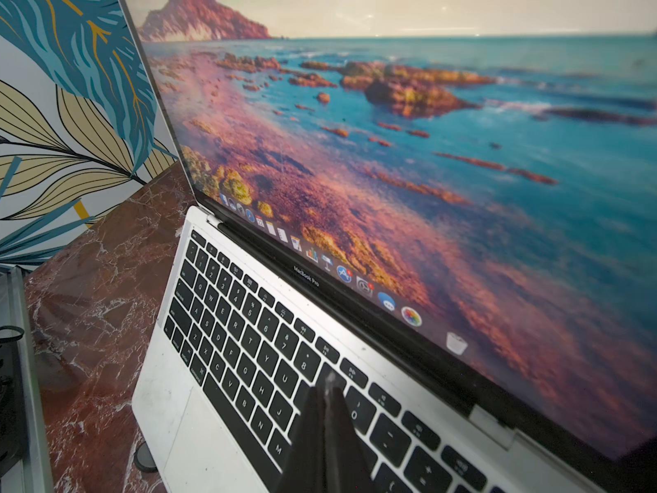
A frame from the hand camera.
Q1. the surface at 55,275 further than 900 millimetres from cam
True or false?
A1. False.

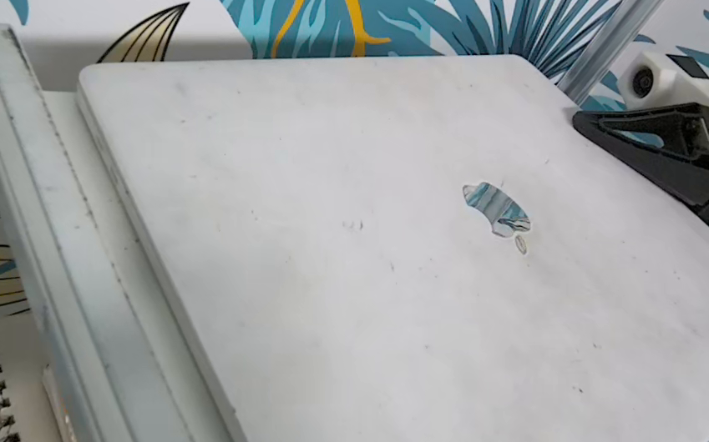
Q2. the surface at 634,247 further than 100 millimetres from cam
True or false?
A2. True.

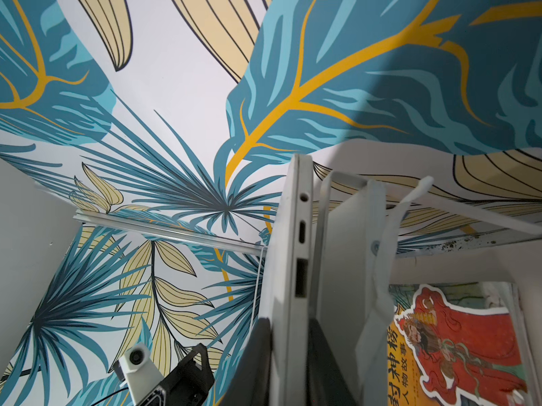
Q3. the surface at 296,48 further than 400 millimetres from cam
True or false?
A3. False.

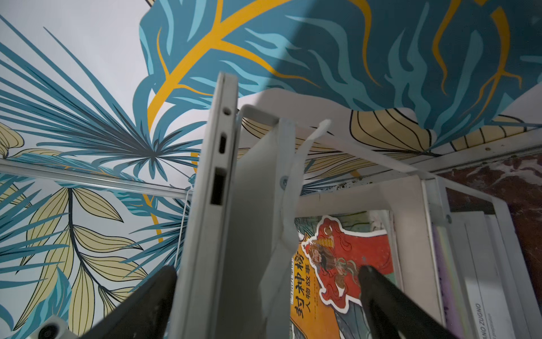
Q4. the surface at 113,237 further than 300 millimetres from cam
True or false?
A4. True.

